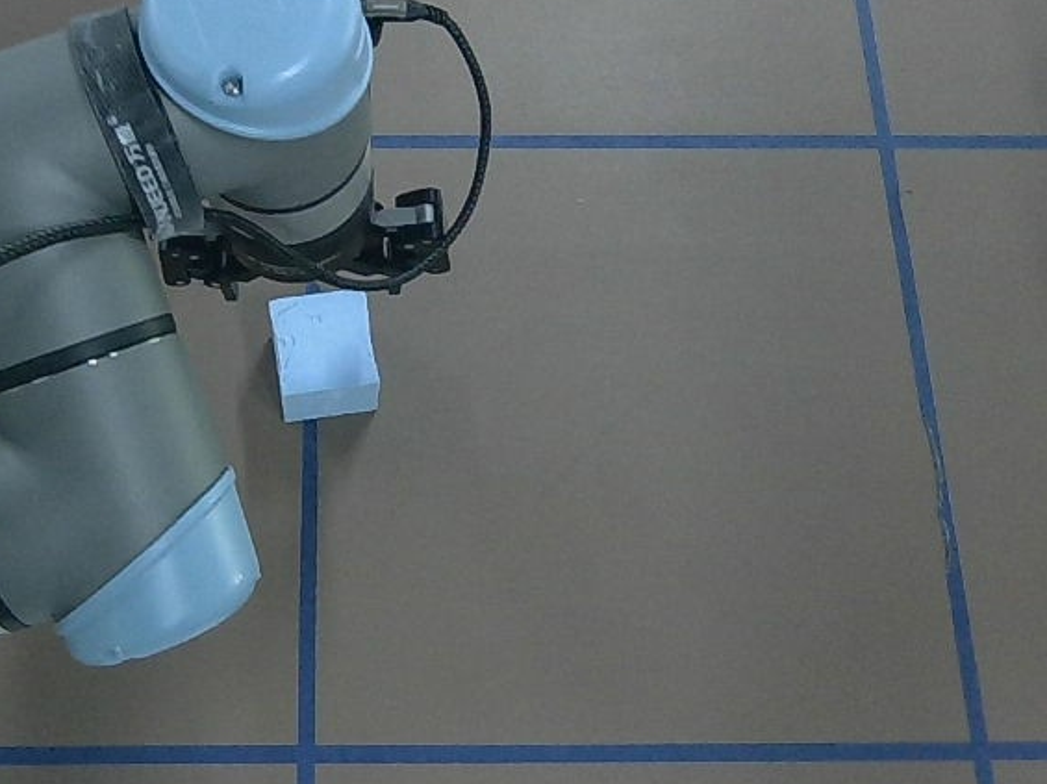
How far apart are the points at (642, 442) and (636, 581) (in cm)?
8.8
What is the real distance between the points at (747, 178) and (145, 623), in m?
0.60
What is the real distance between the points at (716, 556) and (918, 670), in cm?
13.4
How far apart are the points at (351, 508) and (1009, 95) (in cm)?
55.3
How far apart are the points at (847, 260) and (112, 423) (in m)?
0.60
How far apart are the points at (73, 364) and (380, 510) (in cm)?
39.9
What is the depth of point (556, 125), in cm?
90.3
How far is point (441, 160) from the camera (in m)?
0.89
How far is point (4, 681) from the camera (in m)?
0.77
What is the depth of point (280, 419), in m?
0.83
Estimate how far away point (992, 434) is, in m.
0.83
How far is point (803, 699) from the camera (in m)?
0.77
